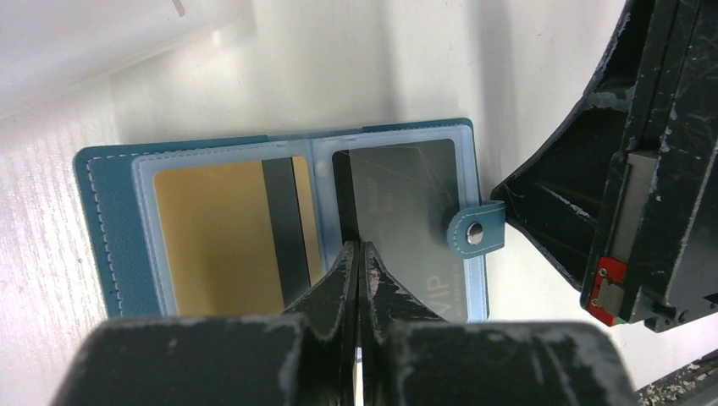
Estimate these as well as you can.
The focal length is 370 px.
**Question:** left or right to line up w/ the black VIP card @ column 397, row 189?
**Answer:** Right for the black VIP card @ column 397, row 189.

**Question:** left or right to line up w/ the card holder @ column 225, row 216?
**Answer:** Left for the card holder @ column 225, row 216.

**Question:** How far must the jaws travel forward to reach the level of the black VIP card @ column 397, row 189?
**Answer:** About 2.4 cm along the axis.

